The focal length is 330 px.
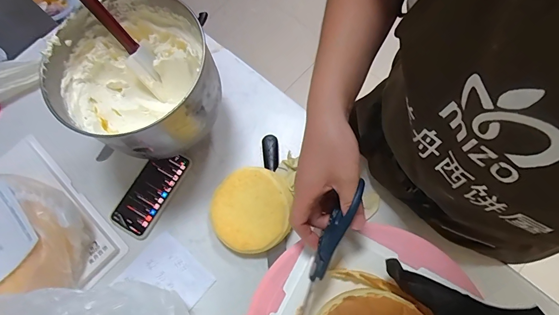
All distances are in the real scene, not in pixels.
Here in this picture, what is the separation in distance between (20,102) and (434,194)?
2.608 feet

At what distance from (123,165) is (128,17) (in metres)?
0.264

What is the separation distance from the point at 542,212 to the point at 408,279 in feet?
0.434

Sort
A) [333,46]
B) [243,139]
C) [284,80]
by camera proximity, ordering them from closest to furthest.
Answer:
[333,46], [243,139], [284,80]

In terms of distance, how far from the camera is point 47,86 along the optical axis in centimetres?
46.0

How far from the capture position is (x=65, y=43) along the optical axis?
494mm

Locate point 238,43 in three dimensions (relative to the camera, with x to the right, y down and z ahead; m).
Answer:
(-0.206, -0.571, 1.668)

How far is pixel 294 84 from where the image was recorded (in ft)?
5.344

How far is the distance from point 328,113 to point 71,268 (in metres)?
0.477

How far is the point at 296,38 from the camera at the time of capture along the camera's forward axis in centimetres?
168.0

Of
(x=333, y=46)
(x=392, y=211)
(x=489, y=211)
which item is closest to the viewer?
(x=489, y=211)

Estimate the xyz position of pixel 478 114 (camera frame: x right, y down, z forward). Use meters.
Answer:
(0.158, -0.034, 0.265)

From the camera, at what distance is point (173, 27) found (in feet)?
1.778

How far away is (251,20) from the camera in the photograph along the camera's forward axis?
1.676m

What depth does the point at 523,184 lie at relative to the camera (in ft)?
0.894

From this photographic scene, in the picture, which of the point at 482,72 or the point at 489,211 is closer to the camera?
the point at 482,72

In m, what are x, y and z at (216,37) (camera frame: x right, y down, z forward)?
(-0.314, -0.593, 1.656)

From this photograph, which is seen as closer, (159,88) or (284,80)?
(159,88)

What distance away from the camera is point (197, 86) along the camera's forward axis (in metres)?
0.449

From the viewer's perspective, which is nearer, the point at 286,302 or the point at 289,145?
the point at 286,302

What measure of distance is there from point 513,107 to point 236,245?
432mm

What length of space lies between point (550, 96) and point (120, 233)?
61.8cm

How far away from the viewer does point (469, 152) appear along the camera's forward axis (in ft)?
0.963
